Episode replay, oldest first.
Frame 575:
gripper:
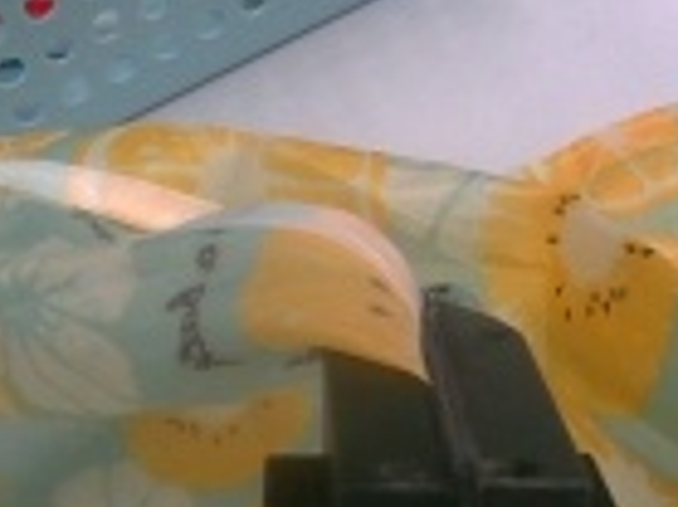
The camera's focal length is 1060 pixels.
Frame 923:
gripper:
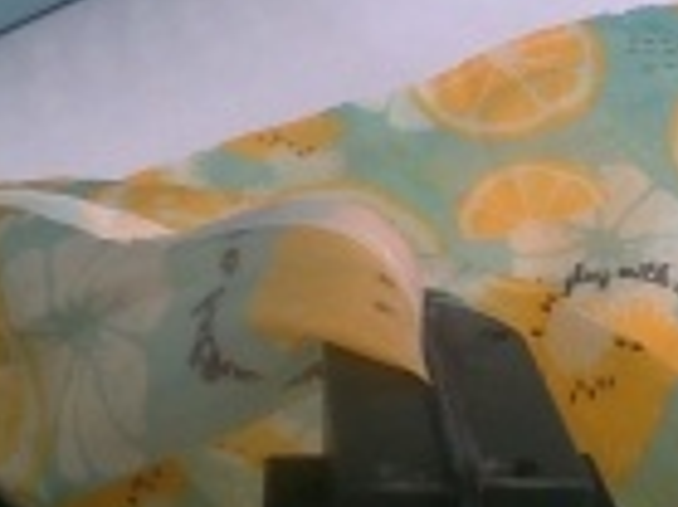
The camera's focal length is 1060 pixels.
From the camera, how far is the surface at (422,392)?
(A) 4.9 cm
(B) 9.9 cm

B

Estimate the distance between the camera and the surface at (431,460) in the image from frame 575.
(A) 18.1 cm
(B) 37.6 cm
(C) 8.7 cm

C

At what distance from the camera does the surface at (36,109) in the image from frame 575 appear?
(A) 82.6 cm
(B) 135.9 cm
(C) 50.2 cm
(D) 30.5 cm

D

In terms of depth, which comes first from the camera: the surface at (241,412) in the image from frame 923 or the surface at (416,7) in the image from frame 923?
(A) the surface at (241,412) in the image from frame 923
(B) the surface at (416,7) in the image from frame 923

A

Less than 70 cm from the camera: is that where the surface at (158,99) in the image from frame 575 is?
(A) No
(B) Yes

B

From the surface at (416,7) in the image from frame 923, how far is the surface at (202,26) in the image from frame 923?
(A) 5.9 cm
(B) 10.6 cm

A

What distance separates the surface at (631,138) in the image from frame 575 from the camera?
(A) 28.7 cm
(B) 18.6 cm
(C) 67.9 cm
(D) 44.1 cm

A

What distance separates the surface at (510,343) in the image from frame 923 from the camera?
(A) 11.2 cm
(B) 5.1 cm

A

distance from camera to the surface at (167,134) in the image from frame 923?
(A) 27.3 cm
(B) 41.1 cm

A

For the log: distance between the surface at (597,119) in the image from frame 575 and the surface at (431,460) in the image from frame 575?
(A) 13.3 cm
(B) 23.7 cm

B

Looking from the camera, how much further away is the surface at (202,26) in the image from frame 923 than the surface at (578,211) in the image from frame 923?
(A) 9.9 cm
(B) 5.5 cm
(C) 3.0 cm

B

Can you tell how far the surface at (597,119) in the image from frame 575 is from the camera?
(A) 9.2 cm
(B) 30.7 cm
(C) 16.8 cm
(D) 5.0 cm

B

